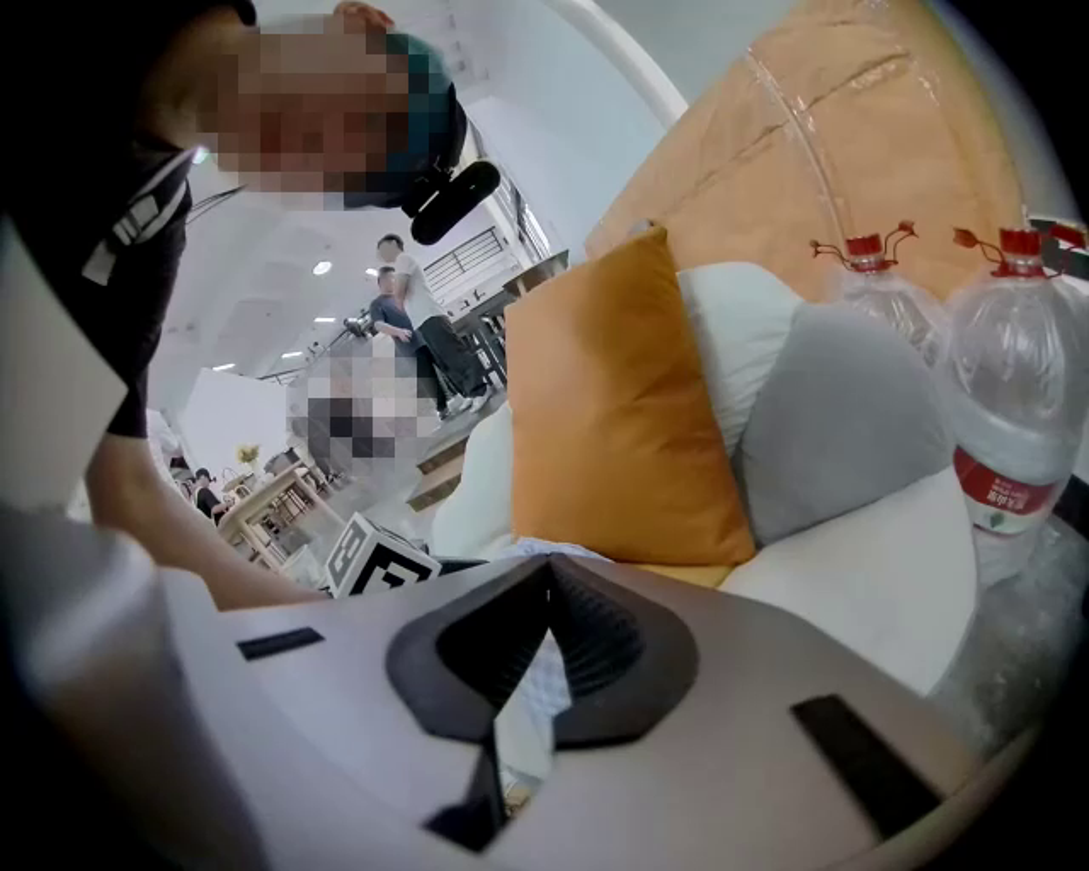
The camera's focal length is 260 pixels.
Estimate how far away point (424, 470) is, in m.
1.769
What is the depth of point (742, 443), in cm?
32.2
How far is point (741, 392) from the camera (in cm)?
31.5
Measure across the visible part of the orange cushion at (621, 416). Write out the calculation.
Actual span: about 29.5 cm
Opposite edges: (515, 446), (707, 393)
Span in the image = sqrt((707 - 515)^2 + (446 - 393)^2) = 199 px
